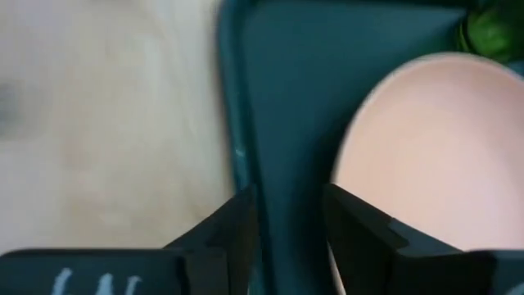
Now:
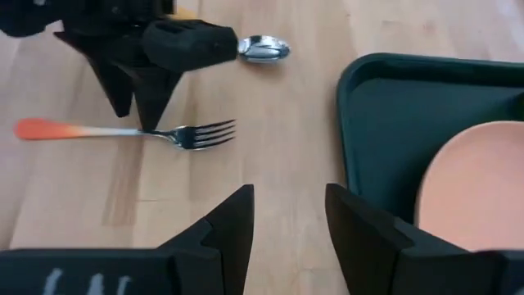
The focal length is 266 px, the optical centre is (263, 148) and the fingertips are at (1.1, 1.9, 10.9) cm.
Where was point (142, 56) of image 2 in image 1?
out of view
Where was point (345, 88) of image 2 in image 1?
[230, 14]
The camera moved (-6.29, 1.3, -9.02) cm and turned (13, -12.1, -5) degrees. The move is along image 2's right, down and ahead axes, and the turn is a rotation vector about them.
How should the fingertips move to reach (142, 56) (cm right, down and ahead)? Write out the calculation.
In image 1: out of view, so can't triangulate
Depth by eye ≈ 18.9 cm
Right of the camera = (x − centre x) × depth / focal length = (142 − 263) × 18.9 / 266 = -8.6 cm
Down from the camera = (y − centre y) × depth / focal length = (56 − 148) × 18.9 / 266 = -6.5 cm
From the fingertips = (right, down, depth) − fingertips = (-8.6, -6.5, 18.9) − (1.1, 1.9, 10.9) = (-9.7, -8.4, 8.0) cm
Would the fingertips close on that exact spot? no
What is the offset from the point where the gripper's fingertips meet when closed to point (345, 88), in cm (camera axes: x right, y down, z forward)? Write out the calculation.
In image 1: (230, 14)
Lens distortion: small
With the camera's turn undone = (230, 14) rotated by (-13, 12.1, 5) degrees = (295, 83)
Shift in x = 295 − 345 = -50 px
Pixels from centre = 295 − 263 = 32 px
Depth = (focal length × move right − pixels from centre × move ahead) / shift = (266 × (-6.29) − 32 × (-9.02)) / (-50) = (-1673.14 − (-288.64)) / (-50) = -1384.5 / (-50) = 27.7 cm
Right of the camera = (x − centre x) × depth / focal length = (345 − 263) × 27.7 / 266 = 8.5 cm
Down from the camera = (y − centre y) × depth / focal length = (88 − 148) × 27.7 / 266 = -6.2 cm
From the fingertips = (right, down, depth) − fingertips = (8.5, -6.2, 27.7) − (1.1, 1.9, 10.9) = (7.4, -8.1, 16.8) cm
Would the fingertips close on that exact spot? no
